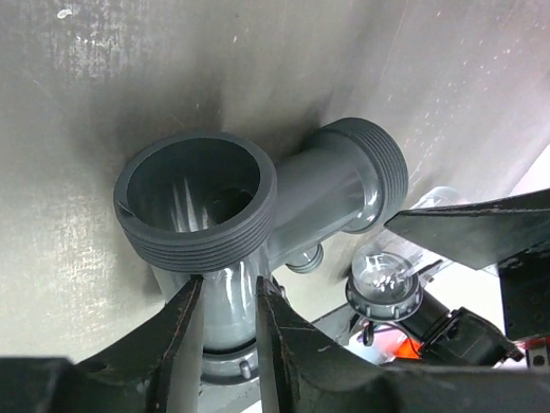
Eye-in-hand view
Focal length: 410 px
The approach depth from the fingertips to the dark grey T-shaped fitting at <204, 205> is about 3.6 cm.
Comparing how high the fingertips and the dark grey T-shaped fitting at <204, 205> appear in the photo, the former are lower.
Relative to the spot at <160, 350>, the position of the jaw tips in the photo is higher.
